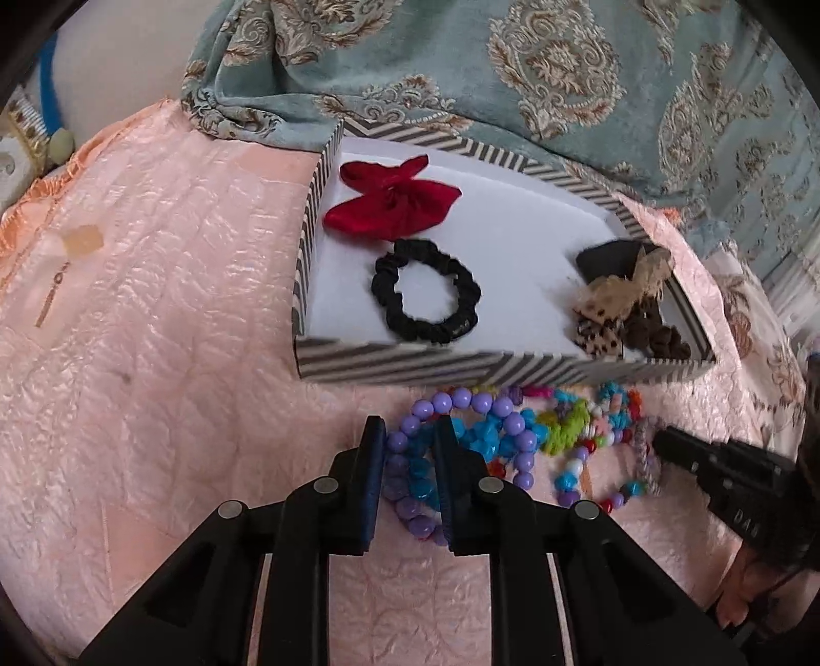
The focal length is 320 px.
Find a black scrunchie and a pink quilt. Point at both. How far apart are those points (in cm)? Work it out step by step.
Black scrunchie: pixel (411, 329), depth ≈ 15.0 cm
Pink quilt: pixel (155, 398), depth ≈ 10.1 cm
Offset in the image plane ≈ 11.4 cm
Depth offset = 15.0 - 10.1 = 4.9 cm
Distance = sqrt(offset in the image plane^2 + depth offset^2) = sqrt(11.4^2 + 4.9^2) = 12.4 cm
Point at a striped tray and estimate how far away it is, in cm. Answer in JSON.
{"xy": [323, 359], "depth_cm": 11.2}
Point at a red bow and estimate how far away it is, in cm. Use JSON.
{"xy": [394, 206], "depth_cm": 17.8}
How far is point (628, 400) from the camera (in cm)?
16.7
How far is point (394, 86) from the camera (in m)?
0.279
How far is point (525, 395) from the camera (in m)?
0.152
